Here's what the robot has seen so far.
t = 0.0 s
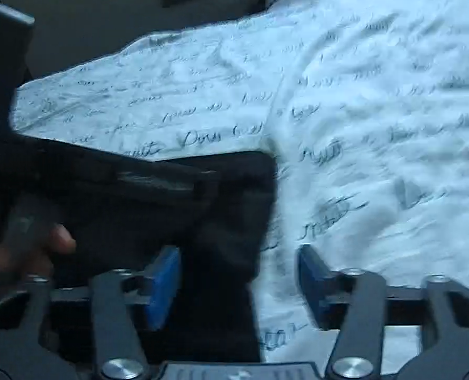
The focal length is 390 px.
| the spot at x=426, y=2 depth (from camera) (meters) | 0.464 |
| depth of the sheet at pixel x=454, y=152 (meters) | 0.232 |
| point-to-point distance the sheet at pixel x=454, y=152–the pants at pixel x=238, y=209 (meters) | 0.148 |
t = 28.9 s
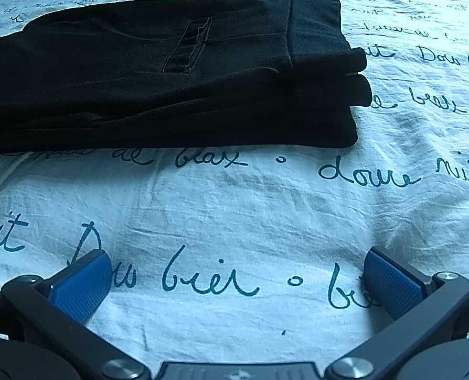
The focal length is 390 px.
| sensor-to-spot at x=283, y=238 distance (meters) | 0.148 |
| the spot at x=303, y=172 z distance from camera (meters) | 0.172 |
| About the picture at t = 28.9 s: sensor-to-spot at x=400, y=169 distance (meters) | 0.174 |
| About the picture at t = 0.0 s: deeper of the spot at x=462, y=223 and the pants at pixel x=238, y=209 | pants at pixel x=238, y=209 |
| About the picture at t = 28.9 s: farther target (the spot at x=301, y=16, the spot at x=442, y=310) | spot at x=301, y=16 |
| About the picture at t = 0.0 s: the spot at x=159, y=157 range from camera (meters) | 0.339 |
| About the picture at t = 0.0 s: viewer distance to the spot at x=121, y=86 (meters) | 0.538 |
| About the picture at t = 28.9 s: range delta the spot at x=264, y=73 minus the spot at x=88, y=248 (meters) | 0.037 |
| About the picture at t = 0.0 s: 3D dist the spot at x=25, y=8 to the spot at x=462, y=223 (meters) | 1.776 |
